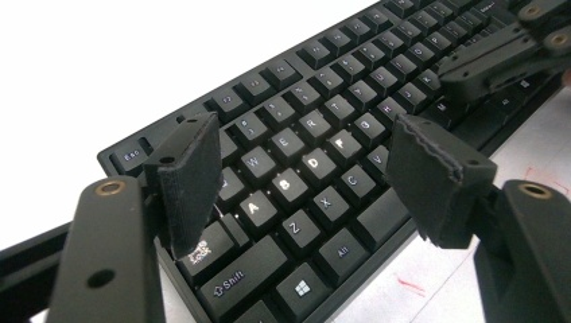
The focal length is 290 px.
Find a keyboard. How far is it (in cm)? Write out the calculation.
Position in the image: (323, 135)
Opposite edges: (293, 48), (403, 244)
Span in pixels = sqrt((403 - 293)**2 + (244 - 48)**2) = 225 px
True span ~ 13.1 cm
Distance = focal length * true span / span in pixels = 290 * 13.1 / 225 = 16.9 cm
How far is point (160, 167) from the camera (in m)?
0.07
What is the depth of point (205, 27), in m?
0.22
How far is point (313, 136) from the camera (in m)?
0.15
